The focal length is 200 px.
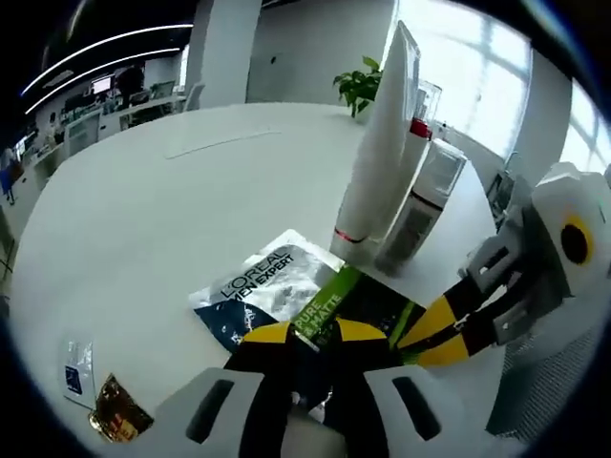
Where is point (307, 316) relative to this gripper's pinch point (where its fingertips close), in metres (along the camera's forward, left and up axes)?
(0.007, -0.001, -0.009)

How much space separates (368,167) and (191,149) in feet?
1.211

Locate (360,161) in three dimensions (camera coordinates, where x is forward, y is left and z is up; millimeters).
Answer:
(120, -32, 43)

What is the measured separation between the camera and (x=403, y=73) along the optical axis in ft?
0.241

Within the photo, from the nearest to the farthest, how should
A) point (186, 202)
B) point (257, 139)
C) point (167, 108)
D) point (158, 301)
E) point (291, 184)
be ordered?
point (158, 301) < point (186, 202) < point (291, 184) < point (257, 139) < point (167, 108)

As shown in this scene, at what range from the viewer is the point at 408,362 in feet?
0.346

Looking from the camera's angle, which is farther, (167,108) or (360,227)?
(167,108)

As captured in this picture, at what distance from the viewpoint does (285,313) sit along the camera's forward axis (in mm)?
130

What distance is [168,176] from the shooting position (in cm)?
24.8

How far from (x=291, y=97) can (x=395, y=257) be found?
3172 mm

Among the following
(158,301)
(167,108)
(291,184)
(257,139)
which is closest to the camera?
(158,301)

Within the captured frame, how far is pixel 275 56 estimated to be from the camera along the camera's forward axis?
2316 mm

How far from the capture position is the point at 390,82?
0.079 metres

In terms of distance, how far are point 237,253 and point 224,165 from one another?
0.189 metres

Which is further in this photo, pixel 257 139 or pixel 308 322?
pixel 257 139

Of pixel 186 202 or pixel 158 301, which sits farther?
pixel 186 202

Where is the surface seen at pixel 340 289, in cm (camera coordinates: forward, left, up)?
(15.2, -2.4, -4.6)

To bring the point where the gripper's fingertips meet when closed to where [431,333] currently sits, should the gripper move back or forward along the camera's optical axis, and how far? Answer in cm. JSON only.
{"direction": "back", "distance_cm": 2.3}

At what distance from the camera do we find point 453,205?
0.336 m

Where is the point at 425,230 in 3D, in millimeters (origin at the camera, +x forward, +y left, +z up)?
(133, -85, -1)

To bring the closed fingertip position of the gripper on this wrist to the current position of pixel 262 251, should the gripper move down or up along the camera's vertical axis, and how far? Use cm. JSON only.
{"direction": "up", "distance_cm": 3.1}

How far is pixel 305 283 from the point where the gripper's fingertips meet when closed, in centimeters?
2.9

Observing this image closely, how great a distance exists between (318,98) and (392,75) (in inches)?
113.63

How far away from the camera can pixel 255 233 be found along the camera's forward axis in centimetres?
19.0

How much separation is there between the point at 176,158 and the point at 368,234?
0.349m

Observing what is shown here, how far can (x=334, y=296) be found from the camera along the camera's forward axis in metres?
0.146

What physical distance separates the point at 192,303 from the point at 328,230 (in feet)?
0.484
